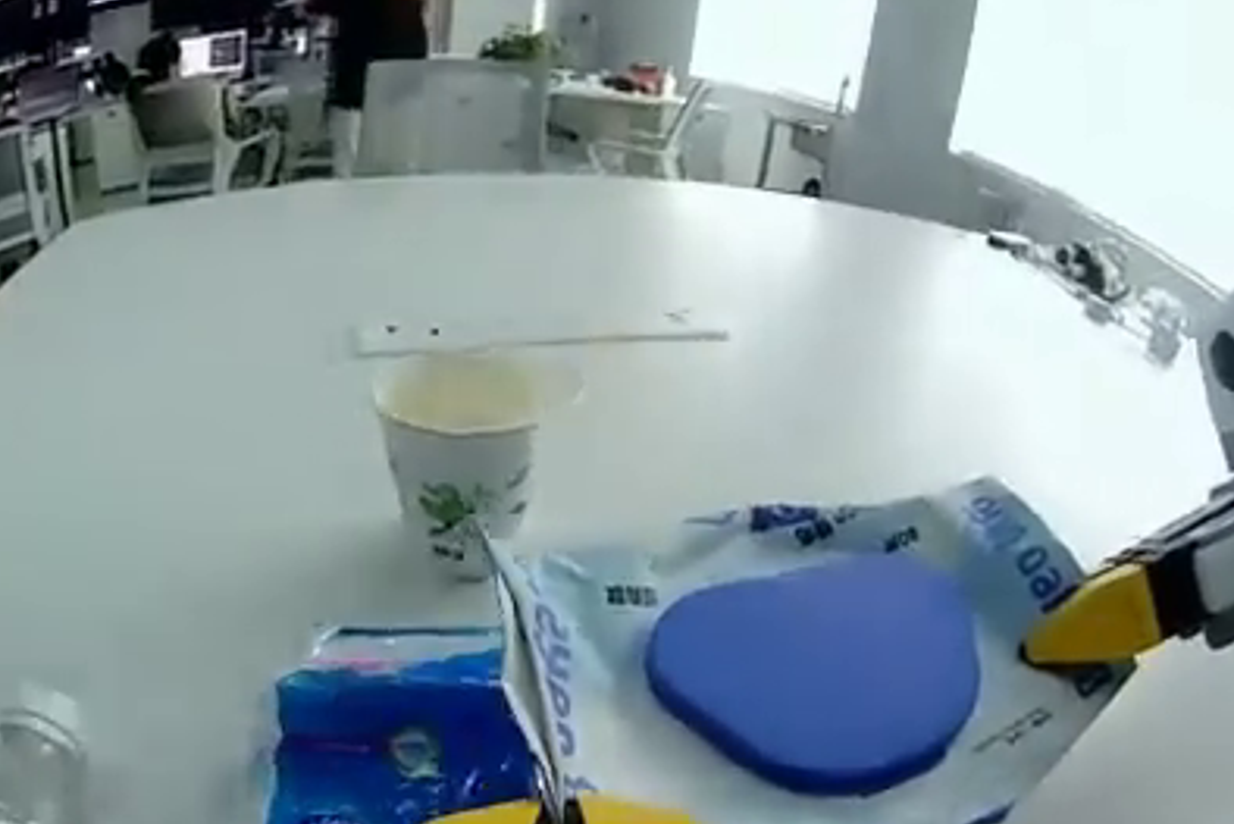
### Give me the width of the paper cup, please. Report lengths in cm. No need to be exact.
6 cm

